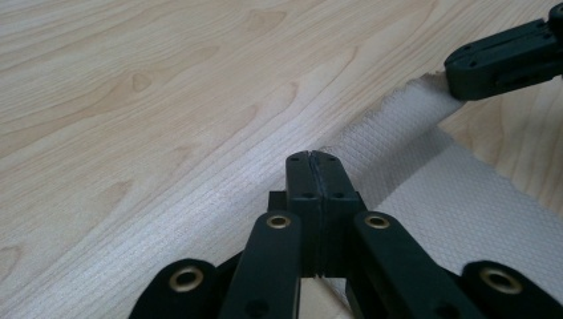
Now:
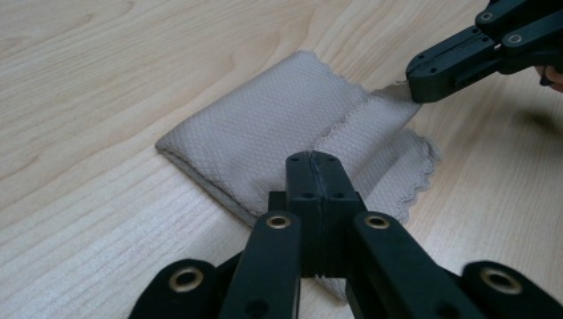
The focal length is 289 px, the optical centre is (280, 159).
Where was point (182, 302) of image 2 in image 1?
on the gripper
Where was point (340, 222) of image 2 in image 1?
on the gripper
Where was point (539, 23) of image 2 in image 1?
out of view
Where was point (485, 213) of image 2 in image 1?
out of view
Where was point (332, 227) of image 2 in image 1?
on the gripper
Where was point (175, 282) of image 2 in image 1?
on the gripper
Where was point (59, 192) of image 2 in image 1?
out of view
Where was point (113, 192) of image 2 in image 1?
out of view
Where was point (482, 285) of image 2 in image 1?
on the gripper
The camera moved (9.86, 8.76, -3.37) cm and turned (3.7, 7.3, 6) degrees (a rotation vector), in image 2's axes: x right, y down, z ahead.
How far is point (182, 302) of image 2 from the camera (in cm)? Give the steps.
Match in image 1: it moves with the camera, so can't triangulate
Depth ≈ 5.1 cm
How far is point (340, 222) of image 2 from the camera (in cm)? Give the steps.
Match in image 1: it moves with the camera, so can't triangulate
Depth ≈ 7.9 cm
